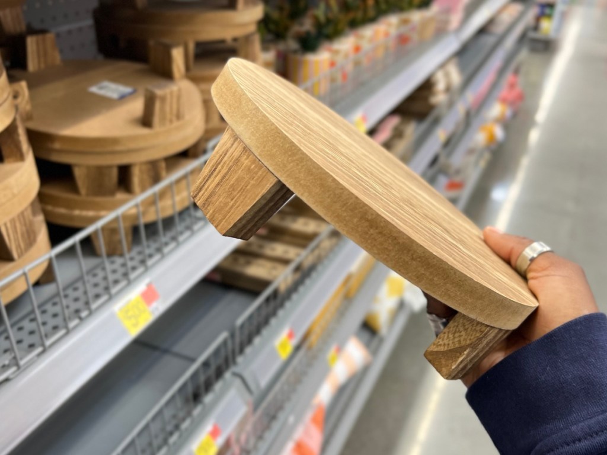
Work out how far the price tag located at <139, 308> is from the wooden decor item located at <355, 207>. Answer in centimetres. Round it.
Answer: 34 centimetres
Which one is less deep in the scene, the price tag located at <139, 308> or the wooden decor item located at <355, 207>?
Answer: the wooden decor item
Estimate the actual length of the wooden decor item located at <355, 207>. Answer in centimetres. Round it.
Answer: 26 centimetres
